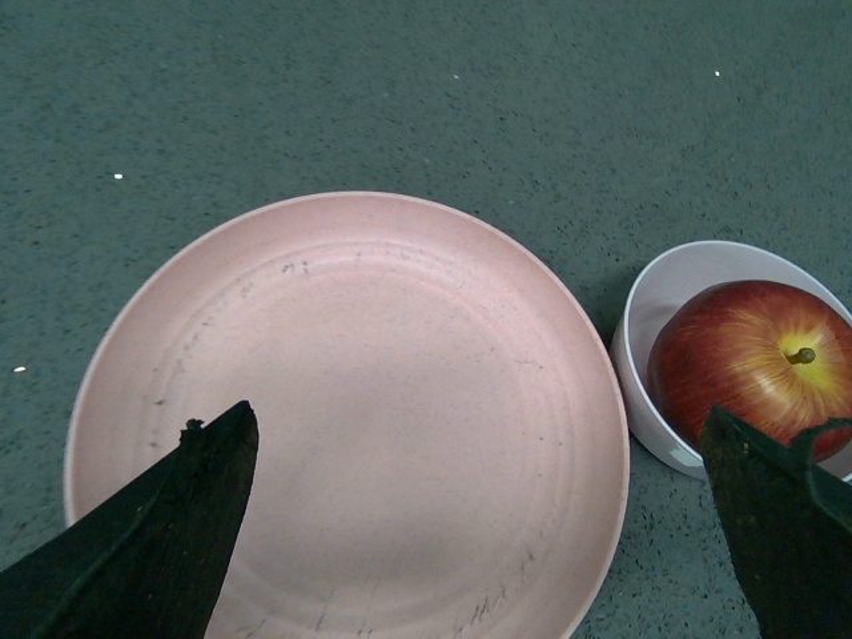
**Question:** Before grasping the bowl seen at x=679, y=273, should you move the gripper right? (Y/N)
**Answer:** Y

